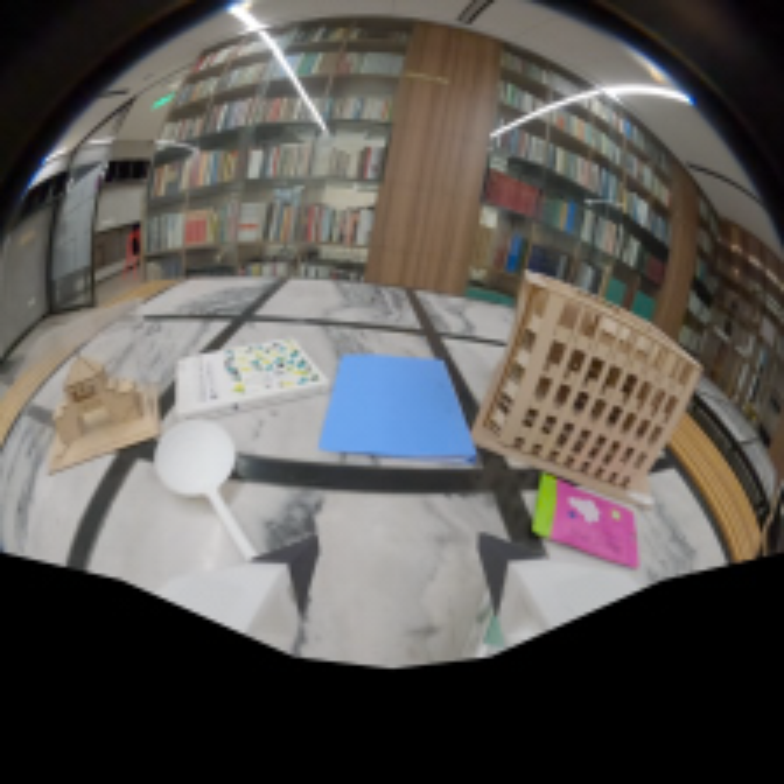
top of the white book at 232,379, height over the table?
around 2.4 cm
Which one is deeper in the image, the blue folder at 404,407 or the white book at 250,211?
the white book
